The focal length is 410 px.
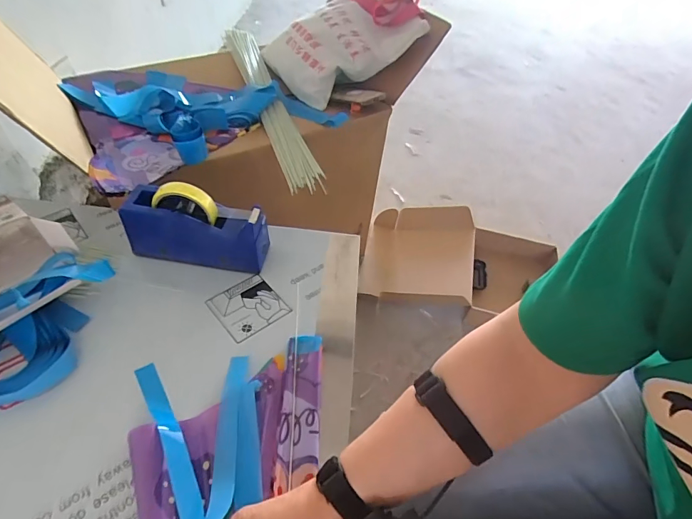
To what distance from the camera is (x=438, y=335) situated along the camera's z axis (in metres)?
1.086

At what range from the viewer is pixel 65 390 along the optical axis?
0.497 m

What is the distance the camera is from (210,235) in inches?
23.69

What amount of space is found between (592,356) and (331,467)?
0.237 meters

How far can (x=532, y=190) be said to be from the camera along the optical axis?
149.7cm

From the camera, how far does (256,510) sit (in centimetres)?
35.9

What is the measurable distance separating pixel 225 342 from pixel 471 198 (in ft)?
3.784

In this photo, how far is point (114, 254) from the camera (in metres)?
0.640

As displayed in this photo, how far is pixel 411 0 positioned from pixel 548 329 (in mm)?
829

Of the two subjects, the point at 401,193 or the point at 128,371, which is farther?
the point at 401,193

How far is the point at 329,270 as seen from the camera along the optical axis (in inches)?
26.17

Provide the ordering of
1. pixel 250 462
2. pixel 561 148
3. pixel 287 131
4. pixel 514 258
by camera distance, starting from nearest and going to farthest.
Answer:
1. pixel 250 462
2. pixel 287 131
3. pixel 514 258
4. pixel 561 148

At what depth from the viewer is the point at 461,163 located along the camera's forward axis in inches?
61.84

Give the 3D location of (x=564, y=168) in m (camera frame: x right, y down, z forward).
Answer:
(0.838, -0.349, 1.567)

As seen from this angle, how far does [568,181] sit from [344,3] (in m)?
1.074

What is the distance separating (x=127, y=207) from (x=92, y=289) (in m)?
0.135

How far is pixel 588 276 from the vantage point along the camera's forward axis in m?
0.286

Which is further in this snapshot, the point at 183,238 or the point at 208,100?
the point at 208,100

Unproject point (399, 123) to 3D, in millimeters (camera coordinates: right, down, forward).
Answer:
(221, -568, 1692)

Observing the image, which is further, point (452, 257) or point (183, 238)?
point (452, 257)

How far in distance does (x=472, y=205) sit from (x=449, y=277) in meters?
0.366

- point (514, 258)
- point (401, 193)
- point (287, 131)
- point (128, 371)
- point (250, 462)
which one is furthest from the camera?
point (401, 193)

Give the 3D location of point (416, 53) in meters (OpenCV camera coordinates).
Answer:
(0.150, -0.436, 0.862)
